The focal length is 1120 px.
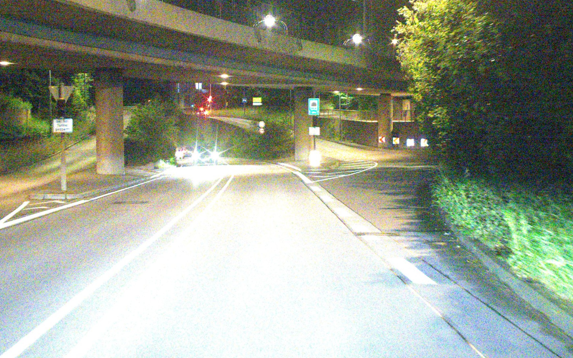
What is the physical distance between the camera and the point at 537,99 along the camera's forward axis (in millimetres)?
13374

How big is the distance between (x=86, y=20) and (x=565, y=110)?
28324 millimetres

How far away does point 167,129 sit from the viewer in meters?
72.2

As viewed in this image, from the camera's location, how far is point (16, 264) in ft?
48.4

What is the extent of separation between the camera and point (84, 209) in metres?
27.4

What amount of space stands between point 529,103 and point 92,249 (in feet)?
23.1

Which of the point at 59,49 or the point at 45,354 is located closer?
the point at 45,354

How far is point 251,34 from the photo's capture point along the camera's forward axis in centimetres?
5351

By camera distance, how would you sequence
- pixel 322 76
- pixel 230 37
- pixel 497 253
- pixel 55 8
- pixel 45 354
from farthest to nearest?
pixel 322 76 > pixel 230 37 > pixel 55 8 > pixel 497 253 > pixel 45 354

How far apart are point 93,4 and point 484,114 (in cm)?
2230

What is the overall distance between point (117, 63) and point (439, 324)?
4019 centimetres

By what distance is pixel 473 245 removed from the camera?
17.5m

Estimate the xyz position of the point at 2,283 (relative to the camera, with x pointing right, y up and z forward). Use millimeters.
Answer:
(-3231, -1180, 12740)

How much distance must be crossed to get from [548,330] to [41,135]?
68621mm

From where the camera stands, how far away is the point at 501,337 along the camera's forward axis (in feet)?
30.1

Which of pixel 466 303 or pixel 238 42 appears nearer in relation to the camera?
pixel 466 303

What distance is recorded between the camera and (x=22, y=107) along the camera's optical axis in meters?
76.2

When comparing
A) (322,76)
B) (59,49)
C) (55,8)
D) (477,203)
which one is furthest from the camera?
(322,76)

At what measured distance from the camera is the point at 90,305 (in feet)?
36.1

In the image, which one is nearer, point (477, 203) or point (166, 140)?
point (477, 203)

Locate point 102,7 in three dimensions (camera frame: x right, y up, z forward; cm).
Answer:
(-600, 558, 3648)

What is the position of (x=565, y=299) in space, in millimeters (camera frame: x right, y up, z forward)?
(2512, -1083, 10104)

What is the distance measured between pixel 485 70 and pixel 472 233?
3653 mm
